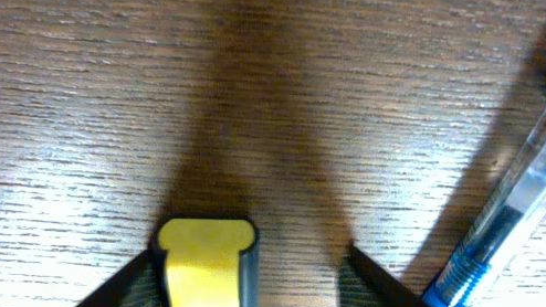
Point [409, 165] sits 8.2 centimetres from the camera.
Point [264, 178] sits 8.2 centimetres from the camera.
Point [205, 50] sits 6.7 centimetres from the camera.
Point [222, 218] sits 8.8 centimetres from the camera.
